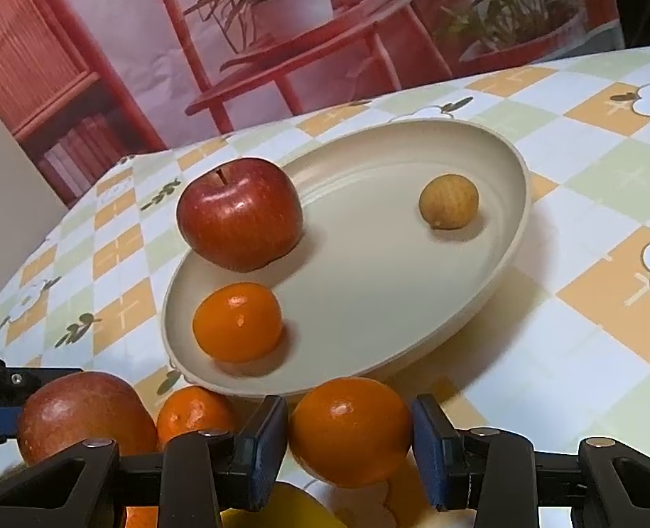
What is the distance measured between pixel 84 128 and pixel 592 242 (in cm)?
84.2

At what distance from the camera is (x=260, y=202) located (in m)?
0.27

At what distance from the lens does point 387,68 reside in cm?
95.2

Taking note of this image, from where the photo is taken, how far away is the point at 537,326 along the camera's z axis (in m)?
0.20

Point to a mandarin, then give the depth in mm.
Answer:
(237, 322), 234 mm

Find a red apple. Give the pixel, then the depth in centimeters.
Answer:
[241,212], 27.0 centimeters

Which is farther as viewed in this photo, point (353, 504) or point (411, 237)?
point (411, 237)

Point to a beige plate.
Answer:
(474, 286)

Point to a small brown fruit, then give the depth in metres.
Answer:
(449, 202), 0.244 metres

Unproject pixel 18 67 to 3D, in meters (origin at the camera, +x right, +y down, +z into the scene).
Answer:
(-0.515, -0.332, 0.737)

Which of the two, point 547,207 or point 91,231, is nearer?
point 547,207

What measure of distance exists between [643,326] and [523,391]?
5.2 cm

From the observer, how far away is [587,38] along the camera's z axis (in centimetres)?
103.5

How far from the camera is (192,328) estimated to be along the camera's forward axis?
252 mm

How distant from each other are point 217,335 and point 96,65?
74.0cm

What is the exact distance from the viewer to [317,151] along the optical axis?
340 millimetres

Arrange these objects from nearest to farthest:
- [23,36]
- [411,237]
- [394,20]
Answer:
[411,237] → [23,36] → [394,20]

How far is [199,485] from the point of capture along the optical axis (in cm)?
7.8

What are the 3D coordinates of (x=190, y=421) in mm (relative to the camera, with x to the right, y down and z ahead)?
(-55, 64, 205)

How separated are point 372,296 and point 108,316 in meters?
0.22

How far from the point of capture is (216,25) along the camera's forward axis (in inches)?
32.48
